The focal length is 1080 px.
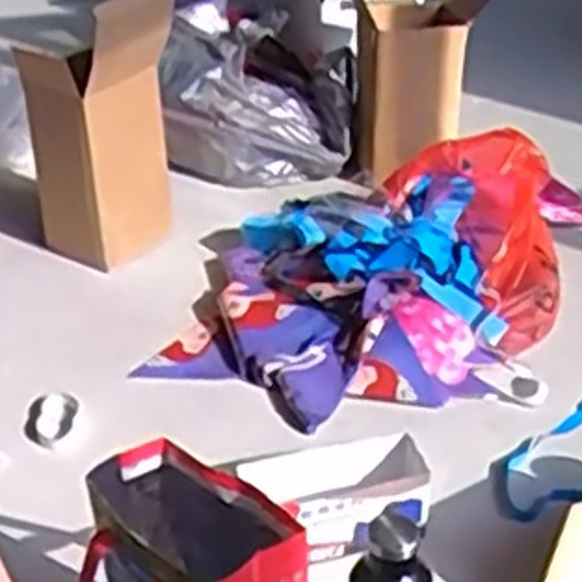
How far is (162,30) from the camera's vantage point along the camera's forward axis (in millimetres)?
1682

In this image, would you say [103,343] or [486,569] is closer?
[486,569]

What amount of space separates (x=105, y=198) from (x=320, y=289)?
381 millimetres

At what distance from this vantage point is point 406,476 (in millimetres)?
1212

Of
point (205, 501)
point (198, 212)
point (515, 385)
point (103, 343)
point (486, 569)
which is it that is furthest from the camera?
point (198, 212)

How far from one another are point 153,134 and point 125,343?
1.198 ft

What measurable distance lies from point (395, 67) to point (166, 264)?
1.705ft

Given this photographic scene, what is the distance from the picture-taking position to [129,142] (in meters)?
1.764

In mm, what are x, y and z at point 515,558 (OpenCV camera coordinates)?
(255, 304, 1214)

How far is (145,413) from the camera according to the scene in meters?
1.522

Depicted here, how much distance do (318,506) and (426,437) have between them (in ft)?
0.880

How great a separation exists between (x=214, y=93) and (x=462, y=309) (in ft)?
2.382

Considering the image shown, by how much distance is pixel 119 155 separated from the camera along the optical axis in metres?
1.735

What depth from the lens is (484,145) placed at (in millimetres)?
1691

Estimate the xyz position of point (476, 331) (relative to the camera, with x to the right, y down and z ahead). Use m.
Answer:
(0.259, 0.057, 1.499)

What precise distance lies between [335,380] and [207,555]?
0.514 m

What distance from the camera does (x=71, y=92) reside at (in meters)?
1.622

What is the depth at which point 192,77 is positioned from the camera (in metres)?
2.000

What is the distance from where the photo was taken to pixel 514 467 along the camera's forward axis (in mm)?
1353

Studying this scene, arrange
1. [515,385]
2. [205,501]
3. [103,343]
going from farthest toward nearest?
[103,343]
[515,385]
[205,501]

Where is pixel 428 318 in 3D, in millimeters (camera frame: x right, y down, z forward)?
(193, 39, 1513)

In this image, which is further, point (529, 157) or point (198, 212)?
point (198, 212)

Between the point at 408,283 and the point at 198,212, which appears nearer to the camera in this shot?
the point at 408,283
